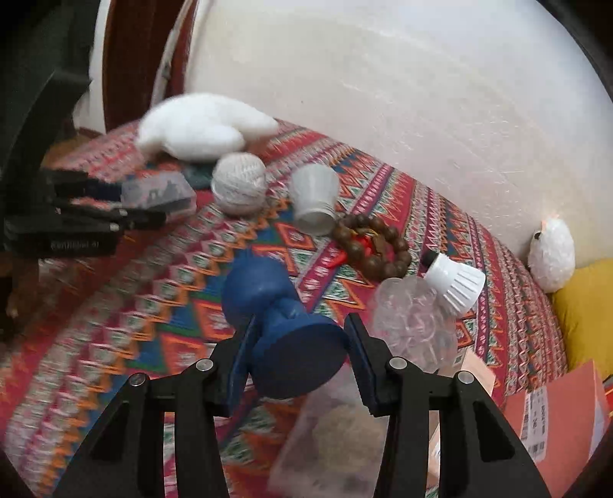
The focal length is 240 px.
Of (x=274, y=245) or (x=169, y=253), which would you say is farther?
(x=274, y=245)

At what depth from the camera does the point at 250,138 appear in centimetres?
27.9

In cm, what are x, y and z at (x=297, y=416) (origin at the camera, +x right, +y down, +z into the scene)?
(-0.2, 10.9, 13.8)

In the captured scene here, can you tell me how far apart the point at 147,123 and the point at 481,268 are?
0.58 metres

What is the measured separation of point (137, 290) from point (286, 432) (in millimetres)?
163

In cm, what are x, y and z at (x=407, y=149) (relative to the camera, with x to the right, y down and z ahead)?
(25.7, -26.2, 48.1)

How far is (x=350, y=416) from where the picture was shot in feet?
0.47

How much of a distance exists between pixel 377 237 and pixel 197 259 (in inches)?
7.17

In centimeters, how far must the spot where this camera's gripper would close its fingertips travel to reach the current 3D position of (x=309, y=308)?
7.1

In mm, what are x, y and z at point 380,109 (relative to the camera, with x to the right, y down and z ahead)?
(188, -352, 451)

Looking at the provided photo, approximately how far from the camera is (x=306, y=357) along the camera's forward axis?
0.321ft

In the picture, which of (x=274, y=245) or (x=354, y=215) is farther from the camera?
(x=354, y=215)

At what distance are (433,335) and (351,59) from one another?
583 mm

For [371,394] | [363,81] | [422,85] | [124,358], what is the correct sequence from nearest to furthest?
1. [371,394]
2. [124,358]
3. [422,85]
4. [363,81]

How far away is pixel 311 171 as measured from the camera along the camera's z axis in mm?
240

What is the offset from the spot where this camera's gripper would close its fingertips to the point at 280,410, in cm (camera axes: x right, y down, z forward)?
(-1.5, 6.8, 1.0)

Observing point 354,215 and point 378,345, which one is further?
point 354,215

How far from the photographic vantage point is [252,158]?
0.758ft

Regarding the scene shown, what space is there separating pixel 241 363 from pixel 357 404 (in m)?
0.12

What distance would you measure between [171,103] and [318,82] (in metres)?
0.38

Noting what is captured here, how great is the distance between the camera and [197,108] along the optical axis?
0.25 metres

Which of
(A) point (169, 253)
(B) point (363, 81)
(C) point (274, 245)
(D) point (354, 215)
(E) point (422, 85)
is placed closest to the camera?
(A) point (169, 253)

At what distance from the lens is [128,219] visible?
14.0 cm

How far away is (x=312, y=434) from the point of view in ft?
0.43

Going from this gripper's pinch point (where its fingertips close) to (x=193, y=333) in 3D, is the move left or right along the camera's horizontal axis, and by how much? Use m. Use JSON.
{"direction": "left", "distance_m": 0.082}

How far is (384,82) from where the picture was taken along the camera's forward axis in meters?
0.41

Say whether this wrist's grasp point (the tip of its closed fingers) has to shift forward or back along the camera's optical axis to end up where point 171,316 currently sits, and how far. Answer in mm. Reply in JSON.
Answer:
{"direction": "forward", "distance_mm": 34}
